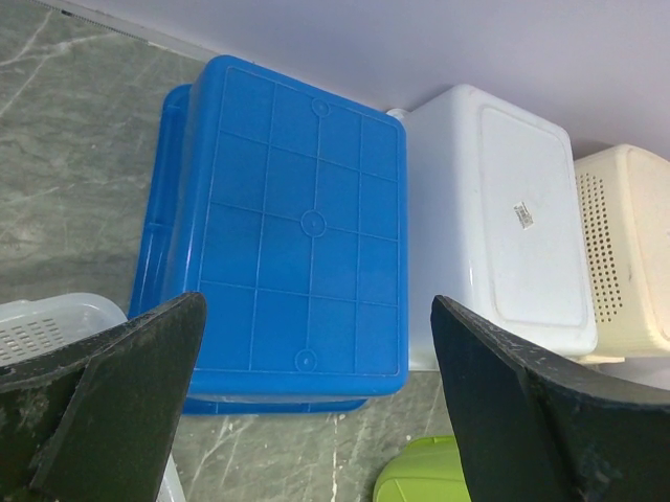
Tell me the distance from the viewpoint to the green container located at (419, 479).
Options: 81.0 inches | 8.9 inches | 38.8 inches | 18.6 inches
18.6 inches
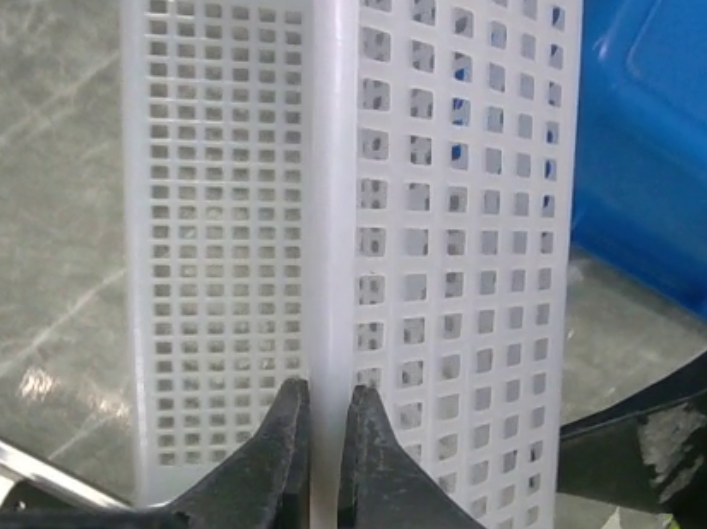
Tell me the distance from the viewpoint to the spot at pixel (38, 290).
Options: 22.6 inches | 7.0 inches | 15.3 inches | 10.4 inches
15.3 inches
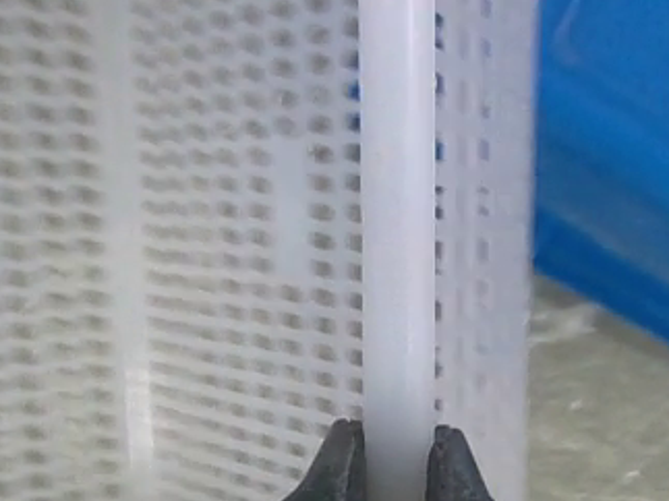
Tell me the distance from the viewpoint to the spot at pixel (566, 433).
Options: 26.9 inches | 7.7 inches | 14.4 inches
14.4 inches
